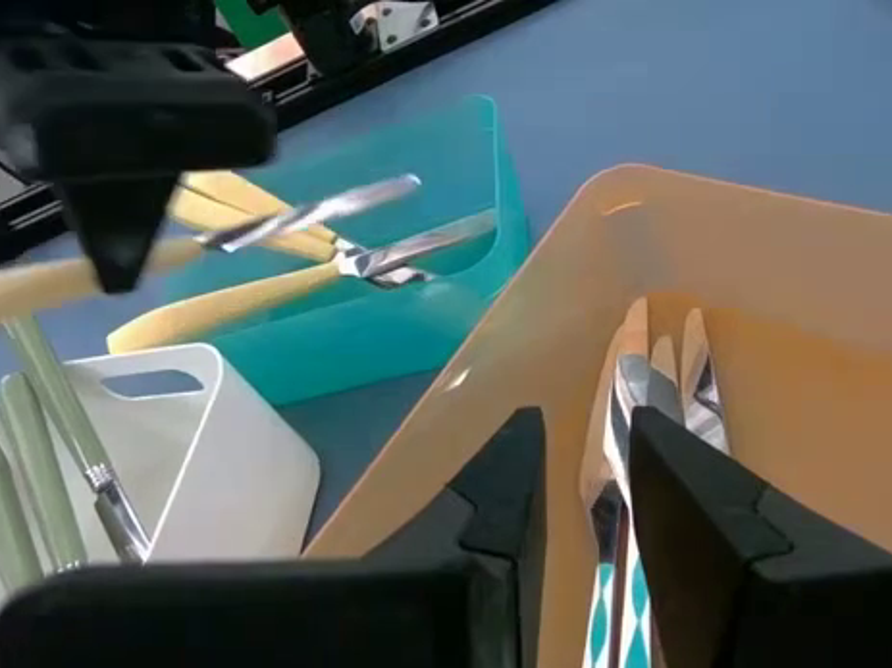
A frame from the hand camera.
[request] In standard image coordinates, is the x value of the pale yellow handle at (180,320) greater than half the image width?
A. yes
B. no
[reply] B.
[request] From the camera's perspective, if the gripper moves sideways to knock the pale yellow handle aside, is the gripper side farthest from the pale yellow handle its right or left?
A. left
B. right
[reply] B.
